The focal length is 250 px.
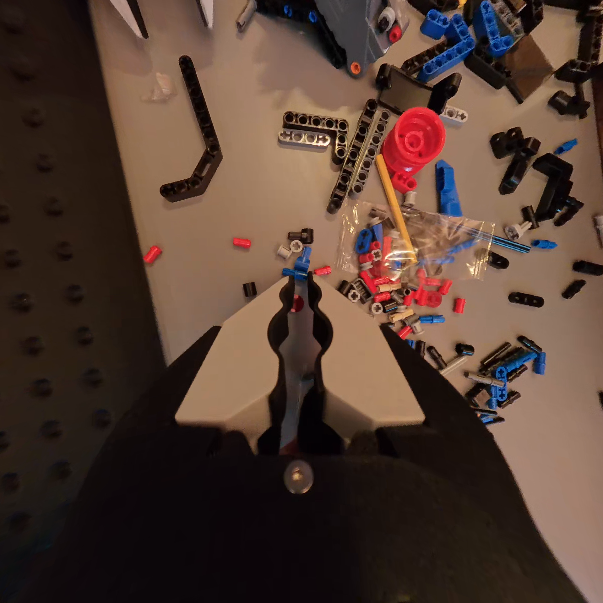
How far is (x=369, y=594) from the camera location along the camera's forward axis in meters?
0.037

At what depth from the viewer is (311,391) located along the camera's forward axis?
6.25 inches

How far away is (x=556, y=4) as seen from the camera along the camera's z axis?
0.560ft

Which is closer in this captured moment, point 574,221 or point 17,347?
point 17,347

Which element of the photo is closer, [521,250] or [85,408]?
[85,408]

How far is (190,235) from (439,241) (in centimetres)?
15.5

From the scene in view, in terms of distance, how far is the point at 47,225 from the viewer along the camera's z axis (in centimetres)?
12.5

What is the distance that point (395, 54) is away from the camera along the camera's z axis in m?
0.162

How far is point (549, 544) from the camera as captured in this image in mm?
182

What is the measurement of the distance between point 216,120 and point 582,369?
11.80 inches

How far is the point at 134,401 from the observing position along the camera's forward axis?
13.2cm

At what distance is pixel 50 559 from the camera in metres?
0.043

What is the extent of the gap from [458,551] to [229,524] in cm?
3.8

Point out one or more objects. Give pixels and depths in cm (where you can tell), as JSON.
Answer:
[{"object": "parts bag", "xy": [414, 241], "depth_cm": 15.8}, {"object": "blue pin", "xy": [295, 272]}]

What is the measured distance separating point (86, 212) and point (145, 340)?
71 mm

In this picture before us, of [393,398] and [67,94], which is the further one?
[67,94]

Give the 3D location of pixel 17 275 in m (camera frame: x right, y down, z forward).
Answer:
(-0.138, -0.012, 0.123)

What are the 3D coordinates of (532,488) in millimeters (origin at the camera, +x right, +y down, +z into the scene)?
(164, 133, 180)
